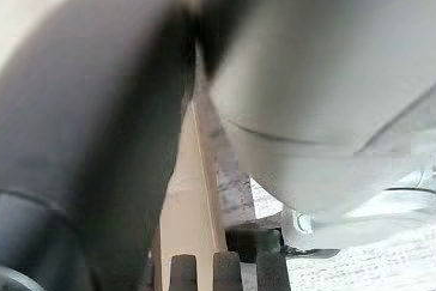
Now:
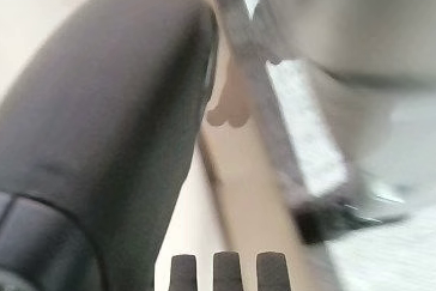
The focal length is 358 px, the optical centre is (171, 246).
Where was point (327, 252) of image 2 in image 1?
hidden
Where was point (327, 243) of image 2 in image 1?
hidden
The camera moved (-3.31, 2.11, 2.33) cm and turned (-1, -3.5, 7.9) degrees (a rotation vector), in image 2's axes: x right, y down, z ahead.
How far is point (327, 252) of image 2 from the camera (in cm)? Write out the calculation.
In image 1: hidden, so can't triangulate
Estimated depth ≈ 56.9 cm
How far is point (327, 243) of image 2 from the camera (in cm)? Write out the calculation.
In image 1: hidden, so can't triangulate
Estimated depth ≈ 56.9 cm
